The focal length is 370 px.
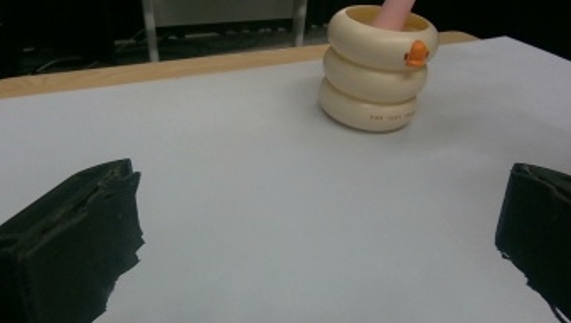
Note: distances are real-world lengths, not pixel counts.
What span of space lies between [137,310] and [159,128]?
183mm

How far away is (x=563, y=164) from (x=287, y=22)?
2146 millimetres

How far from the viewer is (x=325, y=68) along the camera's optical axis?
1.181ft

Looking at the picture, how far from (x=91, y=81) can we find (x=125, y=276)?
313mm

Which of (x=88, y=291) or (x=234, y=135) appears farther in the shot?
(x=234, y=135)

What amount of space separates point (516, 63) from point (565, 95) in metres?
0.101

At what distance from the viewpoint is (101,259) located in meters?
0.072

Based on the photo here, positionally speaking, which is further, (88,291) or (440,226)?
(440,226)

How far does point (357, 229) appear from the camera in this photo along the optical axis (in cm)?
26.0

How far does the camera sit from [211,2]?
1.692 meters

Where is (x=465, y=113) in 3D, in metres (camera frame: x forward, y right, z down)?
(0.414, 0.204, -0.054)

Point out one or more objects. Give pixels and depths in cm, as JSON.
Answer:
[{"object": "holder", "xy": [376, 68], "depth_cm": 32.3}]

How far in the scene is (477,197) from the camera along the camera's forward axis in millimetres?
300

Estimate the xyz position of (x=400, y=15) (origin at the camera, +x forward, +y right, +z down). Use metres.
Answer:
(0.339, 0.106, -0.135)

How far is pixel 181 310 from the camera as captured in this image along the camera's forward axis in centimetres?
20.1

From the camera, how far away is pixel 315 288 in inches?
8.65

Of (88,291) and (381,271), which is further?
(381,271)

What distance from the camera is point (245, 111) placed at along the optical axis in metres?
0.376
